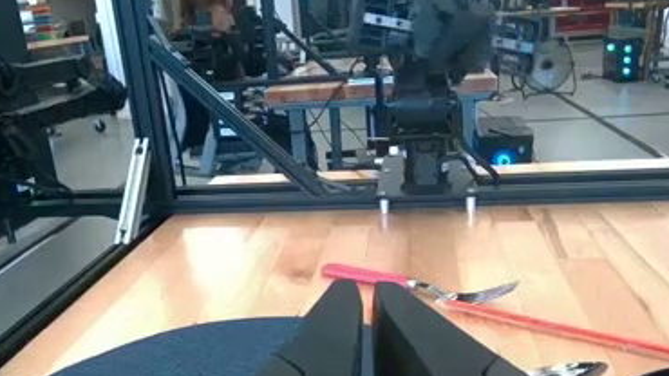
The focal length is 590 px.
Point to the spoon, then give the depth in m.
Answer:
[570,373], 0.430 m

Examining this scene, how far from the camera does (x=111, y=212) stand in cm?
92.4

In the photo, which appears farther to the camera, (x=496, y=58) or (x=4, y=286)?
(x=4, y=286)

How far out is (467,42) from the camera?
55.8 centimetres

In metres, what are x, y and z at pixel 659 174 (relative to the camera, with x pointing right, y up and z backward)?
(0.453, 0.018, -0.834)

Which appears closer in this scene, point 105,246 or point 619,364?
point 619,364

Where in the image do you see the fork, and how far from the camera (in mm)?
(489, 295), 555 mm

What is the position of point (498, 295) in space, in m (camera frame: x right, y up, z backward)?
(0.155, -0.102, -0.557)

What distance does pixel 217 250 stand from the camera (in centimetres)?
71.9

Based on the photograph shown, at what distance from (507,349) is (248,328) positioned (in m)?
0.22

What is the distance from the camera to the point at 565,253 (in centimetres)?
63.7

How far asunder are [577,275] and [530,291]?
62mm

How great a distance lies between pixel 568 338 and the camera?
477 millimetres

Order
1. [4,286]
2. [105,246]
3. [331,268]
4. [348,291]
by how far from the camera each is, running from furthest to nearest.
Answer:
1. [4,286]
2. [105,246]
3. [331,268]
4. [348,291]

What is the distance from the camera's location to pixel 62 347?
0.51 m

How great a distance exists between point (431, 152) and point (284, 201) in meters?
0.23

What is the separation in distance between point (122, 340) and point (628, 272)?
19.45 inches

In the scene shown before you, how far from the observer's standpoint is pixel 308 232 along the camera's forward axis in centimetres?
76.1

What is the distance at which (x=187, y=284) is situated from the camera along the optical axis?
63.0 cm
